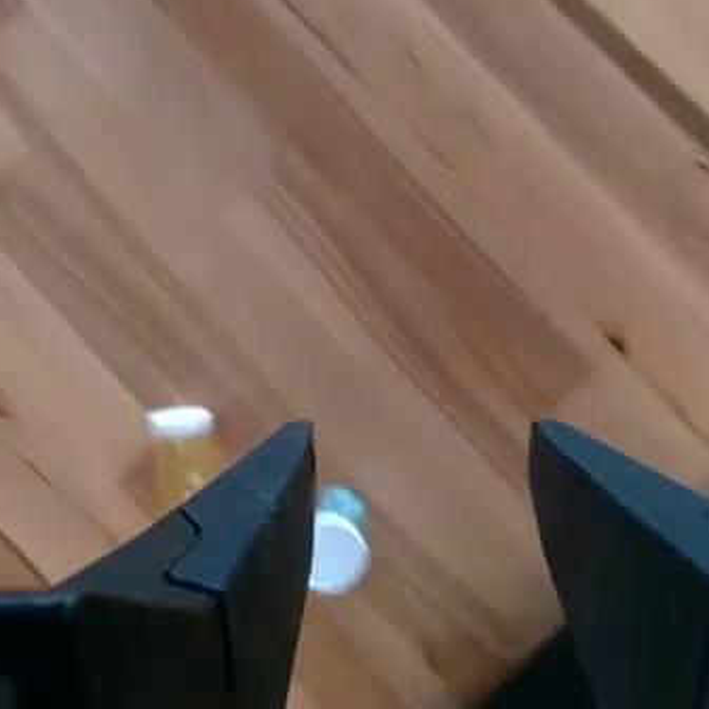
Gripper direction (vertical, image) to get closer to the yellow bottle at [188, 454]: down.
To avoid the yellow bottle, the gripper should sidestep right.
